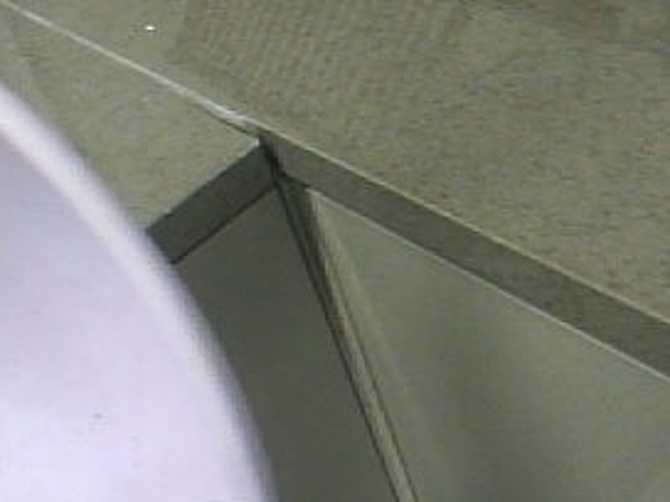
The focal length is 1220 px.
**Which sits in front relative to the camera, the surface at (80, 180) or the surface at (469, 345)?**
The surface at (80, 180) is closer to the camera.

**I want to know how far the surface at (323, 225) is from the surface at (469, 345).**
14.6 centimeters or so.

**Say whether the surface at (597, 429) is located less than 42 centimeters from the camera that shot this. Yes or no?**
no

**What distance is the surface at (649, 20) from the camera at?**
Roughly 81.2 centimeters.

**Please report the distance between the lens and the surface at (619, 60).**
That's 79.0 centimeters.

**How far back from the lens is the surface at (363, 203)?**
Maybe 80.2 centimeters.

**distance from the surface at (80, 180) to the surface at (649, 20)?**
74.1 centimeters or so.

